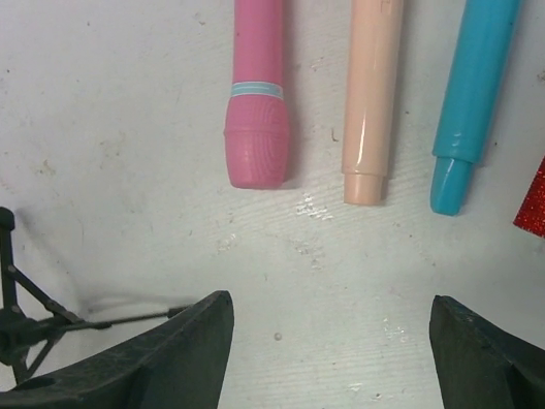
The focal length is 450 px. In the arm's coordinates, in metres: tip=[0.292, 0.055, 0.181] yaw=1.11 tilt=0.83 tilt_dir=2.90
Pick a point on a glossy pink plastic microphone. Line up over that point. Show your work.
Glossy pink plastic microphone: pixel (256, 127)
Spot straight below the gripper: (393, 254)
Gap right in the image ≈ -0.086 m
Gap up in the image ≈ 0.086 m
Image right, in the arm's axes = (cos(yaw), sin(yaw)) = (cos(1.11), sin(1.11)) = (0.445, 0.896)
Image up, in the arm's axes = (-sin(yaw), cos(yaw)) = (-0.896, 0.445)
Move = gap right × image right + gap up × image up = -0.086 × (0.445, 0.896) + 0.086 × (-0.896, 0.445) = (-0.115, -0.039) m
Target = tip + move = (0.292, 0.055) + (-0.115, -0.039) = (0.177, 0.016) m
Length of the move = √((-0.115)² + (-0.039)²) = 0.121 m
Already lined up (within 0.02 m)? 0.121 ≥ 0.02, so no
